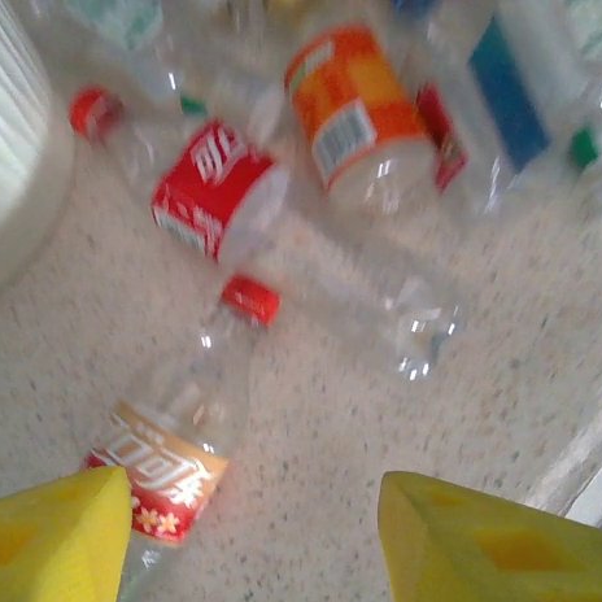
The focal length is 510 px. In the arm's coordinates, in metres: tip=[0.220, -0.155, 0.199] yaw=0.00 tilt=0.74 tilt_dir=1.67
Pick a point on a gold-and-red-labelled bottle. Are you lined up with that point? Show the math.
Gold-and-red-labelled bottle: pixel (170, 454)
Where the gripper would land if it went straight down: (288, 463)
Error right in the image: about -0.048 m
Error up in the image: about 0.006 m
Image right, in the arm's axes = (cos(yaw), sin(yaw)) = (cos(0.00), sin(0.00)) = (1.000, 0.000)
Image up, in the arm's axes = (-sin(yaw), cos(yaw)) = (0.000, 1.000)
Move = error right * image right + error up * image up = -0.048 * (1.000, 0.000) + 0.006 * (0.000, 1.000) = (-0.048, 0.006) m
Goal = tip + move = (0.220, -0.155) + (-0.048, 0.006) = (0.172, -0.149) m
Length of the move = sqrt((-0.048)^2 + 0.006^2) = 0.048 m
Lined up (within 0.02 m)? 0.048 >= 0.02, so no
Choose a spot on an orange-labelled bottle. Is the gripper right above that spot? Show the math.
Orange-labelled bottle: pixel (356, 112)
Where the gripper would land if it went straight down: (288, 463)
Error right in the image: about 0.039 m
Error up in the image: about 0.167 m
Image right, in the arm's axes = (cos(yaw), sin(yaw)) = (cos(0.00), sin(0.00)) = (1.000, 0.000)
Image up, in the arm's axes = (-sin(yaw), cos(yaw)) = (0.000, 1.000)
Move = error right * image right + error up * image up = 0.039 * (1.000, 0.000) + 0.167 * (0.000, 1.000) = (0.039, 0.167) m
Goal = tip + move = (0.220, -0.155) + (0.039, 0.167) = (0.259, 0.012) m
Length of the move = sqrt(0.039^2 + 0.167^2) = 0.171 m
Lined up (within 0.02 m)? 0.171 >= 0.02, so no
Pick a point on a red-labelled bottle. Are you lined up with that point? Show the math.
Red-labelled bottle: pixel (218, 192)
Where the gripper would land if it went straight down: (288, 463)
Error right in the image: about -0.029 m
Error up in the image: about 0.129 m
Image right, in the arm's axes = (cos(yaw), sin(yaw)) = (cos(0.00), sin(0.00)) = (1.000, 0.000)
Image up, in the arm's axes = (-sin(yaw), cos(yaw)) = (0.000, 1.000)
Move = error right * image right + error up * image up = -0.029 * (1.000, 0.000) + 0.129 * (0.000, 1.000) = (-0.029, 0.129) m
Goal = tip + move = (0.220, -0.155) + (-0.029, 0.129) = (0.191, -0.026) m
Length of the move = sqrt((-0.029)^2 + 0.129^2) = 0.132 m
Lined up (within 0.02 m)? 0.132 >= 0.02, so no
